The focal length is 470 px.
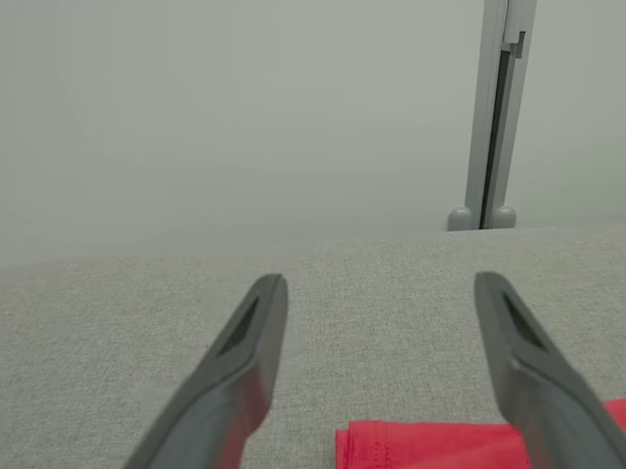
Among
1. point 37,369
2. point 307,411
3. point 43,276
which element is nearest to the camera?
point 307,411

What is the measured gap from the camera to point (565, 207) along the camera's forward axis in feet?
2.452

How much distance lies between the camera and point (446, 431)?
207mm

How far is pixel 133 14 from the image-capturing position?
2.139 ft

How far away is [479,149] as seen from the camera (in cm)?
71.4

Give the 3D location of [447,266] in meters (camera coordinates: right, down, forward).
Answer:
(0.108, 0.026, 0.368)

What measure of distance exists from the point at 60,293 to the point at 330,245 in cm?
21.7

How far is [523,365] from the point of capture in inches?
2.91

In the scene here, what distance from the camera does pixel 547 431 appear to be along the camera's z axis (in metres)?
0.065

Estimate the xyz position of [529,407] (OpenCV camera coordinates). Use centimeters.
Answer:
(3.5, 2.8, 7.1)

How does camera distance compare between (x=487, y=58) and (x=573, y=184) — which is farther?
(x=573, y=184)

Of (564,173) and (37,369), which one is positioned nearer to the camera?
(37,369)

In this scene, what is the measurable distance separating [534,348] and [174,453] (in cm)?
5.9

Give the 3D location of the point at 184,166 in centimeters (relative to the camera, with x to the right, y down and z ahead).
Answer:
(-18.8, -10.1, 74.9)

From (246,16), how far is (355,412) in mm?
561

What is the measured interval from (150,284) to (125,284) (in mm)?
21

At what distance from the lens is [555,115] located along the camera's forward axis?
0.675 meters

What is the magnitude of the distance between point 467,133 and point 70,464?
0.639 m

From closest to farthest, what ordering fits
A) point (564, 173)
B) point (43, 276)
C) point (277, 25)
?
point (43, 276)
point (277, 25)
point (564, 173)

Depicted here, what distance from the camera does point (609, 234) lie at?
40.0 centimetres

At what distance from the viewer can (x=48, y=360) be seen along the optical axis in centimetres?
31.7

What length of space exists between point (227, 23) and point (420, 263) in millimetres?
451

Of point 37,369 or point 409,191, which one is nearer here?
point 37,369
